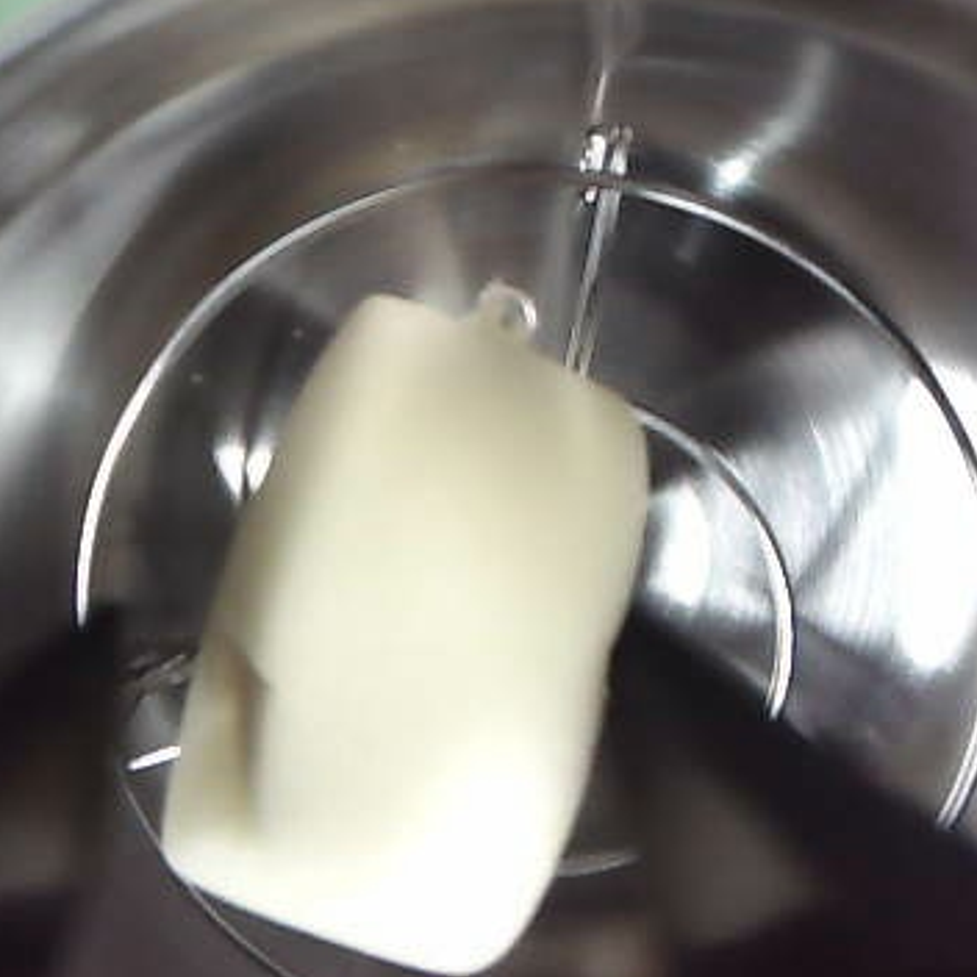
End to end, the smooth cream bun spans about 59 mm.
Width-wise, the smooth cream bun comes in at 35 mm.
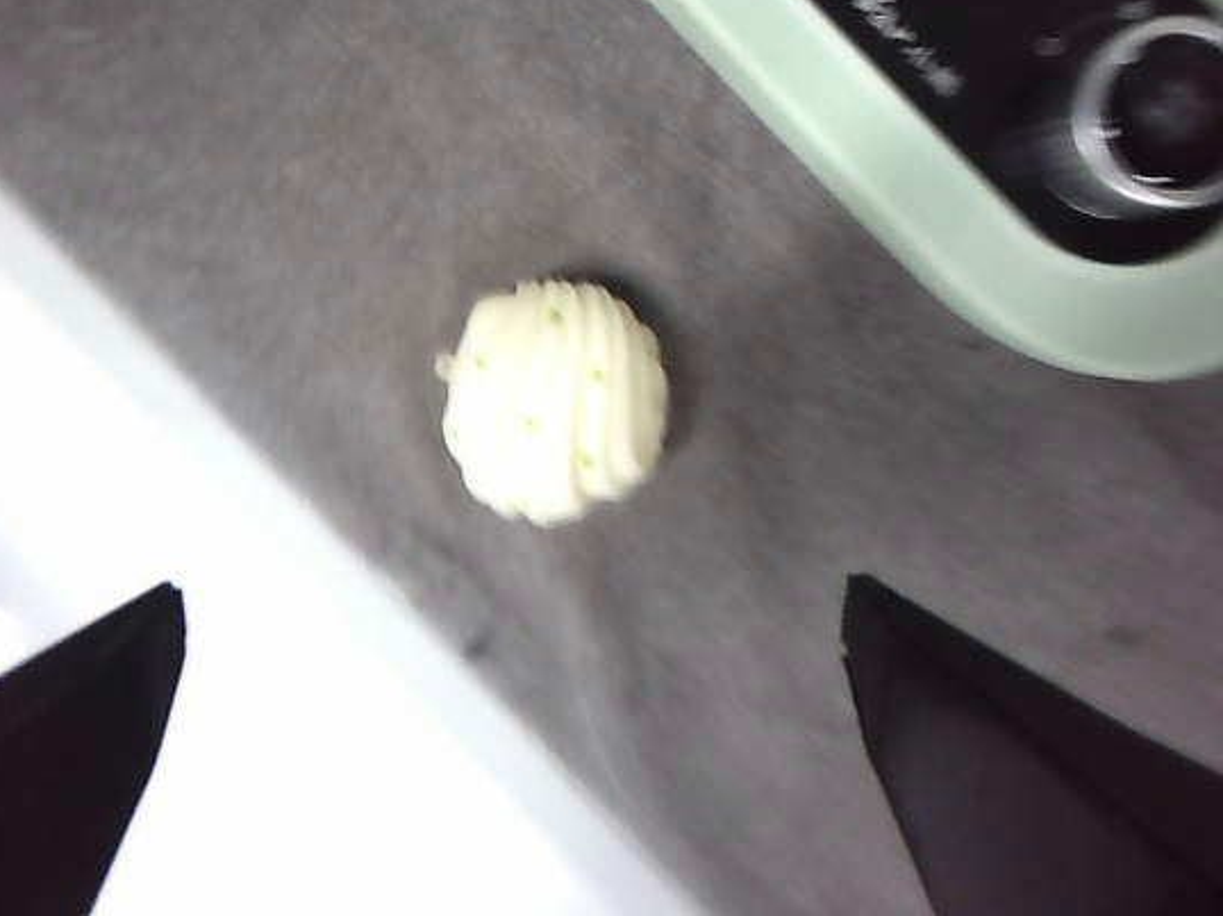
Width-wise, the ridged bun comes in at 54 mm.
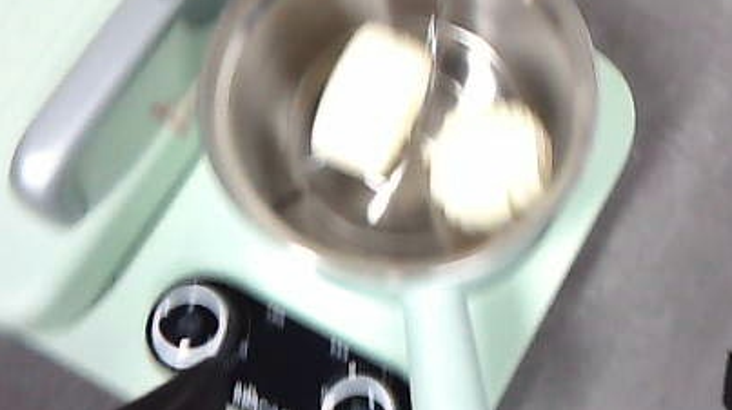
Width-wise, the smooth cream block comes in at 39 mm.
